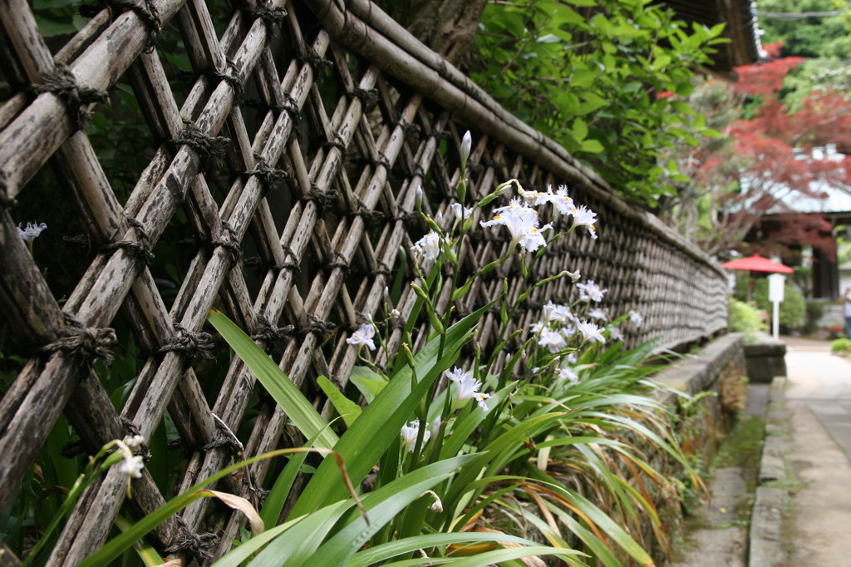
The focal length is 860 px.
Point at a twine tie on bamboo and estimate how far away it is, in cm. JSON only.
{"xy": [83, 342], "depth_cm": 75.2}
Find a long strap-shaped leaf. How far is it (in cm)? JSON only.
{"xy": [384, 418], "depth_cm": 81.0}
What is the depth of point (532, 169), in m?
1.121
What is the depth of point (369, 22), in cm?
90.6
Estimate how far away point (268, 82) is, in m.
0.850
